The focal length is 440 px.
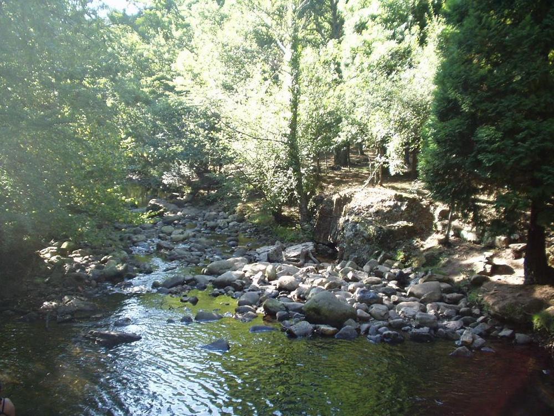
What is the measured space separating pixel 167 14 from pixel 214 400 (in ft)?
141

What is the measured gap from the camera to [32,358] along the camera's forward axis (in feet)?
26.4

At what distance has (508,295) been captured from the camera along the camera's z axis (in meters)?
10.1

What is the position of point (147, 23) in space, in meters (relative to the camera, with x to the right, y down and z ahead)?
(-11.63, -16.56, 39.94)

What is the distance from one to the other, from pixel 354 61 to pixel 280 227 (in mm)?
9757

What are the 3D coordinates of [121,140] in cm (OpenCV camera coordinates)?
(-438, -189, 1249)

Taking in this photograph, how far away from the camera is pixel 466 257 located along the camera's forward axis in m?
13.0

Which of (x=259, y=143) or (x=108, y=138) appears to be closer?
(x=108, y=138)

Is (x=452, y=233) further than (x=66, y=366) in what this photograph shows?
Yes

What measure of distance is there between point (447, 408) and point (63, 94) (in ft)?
31.5

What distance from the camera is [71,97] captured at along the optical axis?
9891mm

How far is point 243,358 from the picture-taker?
8383mm

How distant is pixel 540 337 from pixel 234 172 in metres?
16.2

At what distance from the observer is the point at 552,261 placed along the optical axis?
10711 mm

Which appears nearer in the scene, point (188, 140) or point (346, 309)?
point (346, 309)

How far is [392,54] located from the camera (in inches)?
848

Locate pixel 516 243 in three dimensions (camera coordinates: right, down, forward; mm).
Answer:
(6708, 987, 12469)

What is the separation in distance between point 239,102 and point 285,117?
2.96 meters

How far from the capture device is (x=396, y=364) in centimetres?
812

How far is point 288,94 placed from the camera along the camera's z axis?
1912 cm

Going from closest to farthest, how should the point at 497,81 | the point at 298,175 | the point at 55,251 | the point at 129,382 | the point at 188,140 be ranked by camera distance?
1. the point at 129,382
2. the point at 497,81
3. the point at 55,251
4. the point at 298,175
5. the point at 188,140

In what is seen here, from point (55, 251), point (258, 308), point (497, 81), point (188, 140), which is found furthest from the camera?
point (188, 140)

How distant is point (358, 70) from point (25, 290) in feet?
57.1
